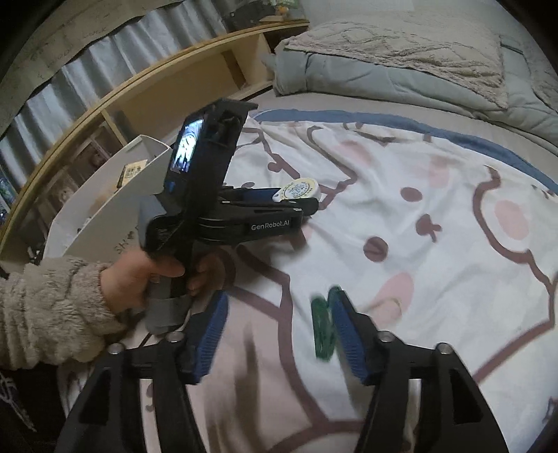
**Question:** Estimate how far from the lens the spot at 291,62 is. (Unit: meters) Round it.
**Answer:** Maybe 0.52 m.

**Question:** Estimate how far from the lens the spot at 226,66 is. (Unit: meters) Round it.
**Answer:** Maybe 0.79 m.

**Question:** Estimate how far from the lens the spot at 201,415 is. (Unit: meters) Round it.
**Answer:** Maybe 0.12 m.

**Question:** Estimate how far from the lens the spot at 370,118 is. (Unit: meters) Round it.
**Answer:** Maybe 0.30 m.

